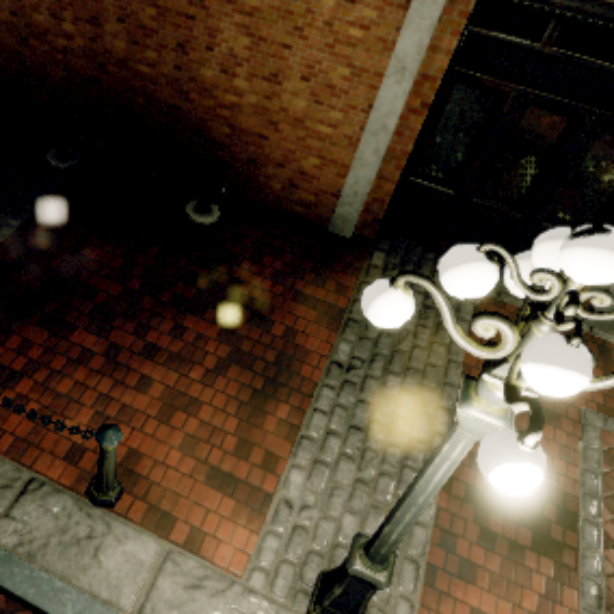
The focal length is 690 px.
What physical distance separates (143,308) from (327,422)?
217 centimetres

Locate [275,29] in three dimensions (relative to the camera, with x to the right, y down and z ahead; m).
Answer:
(-0.37, -3.00, 7.43)

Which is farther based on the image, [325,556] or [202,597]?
[325,556]

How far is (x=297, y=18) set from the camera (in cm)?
730

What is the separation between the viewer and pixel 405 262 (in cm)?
873

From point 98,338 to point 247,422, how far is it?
1679 millimetres

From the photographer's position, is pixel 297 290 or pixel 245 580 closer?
pixel 245 580

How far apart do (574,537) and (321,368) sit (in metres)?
2.52

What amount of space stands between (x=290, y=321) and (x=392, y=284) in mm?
4186

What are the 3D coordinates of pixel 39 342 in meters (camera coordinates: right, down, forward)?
(-2.60, 0.36, 6.39)

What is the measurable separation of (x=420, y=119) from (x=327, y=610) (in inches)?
198

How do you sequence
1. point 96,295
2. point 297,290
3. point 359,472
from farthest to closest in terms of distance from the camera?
point 297,290, point 96,295, point 359,472

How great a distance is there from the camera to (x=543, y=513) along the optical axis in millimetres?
6742

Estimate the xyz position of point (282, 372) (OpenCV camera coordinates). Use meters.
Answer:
(-0.30, 0.65, 7.01)

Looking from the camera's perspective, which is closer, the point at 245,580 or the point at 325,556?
the point at 245,580

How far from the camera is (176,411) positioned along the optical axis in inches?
249

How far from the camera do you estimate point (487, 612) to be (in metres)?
5.91

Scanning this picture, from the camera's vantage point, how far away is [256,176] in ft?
28.5

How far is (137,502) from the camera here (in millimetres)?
5588

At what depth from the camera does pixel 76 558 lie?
5.10 meters

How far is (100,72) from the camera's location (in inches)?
326

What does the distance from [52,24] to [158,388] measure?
489 cm

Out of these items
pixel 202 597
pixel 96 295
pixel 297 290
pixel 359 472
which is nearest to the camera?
pixel 202 597
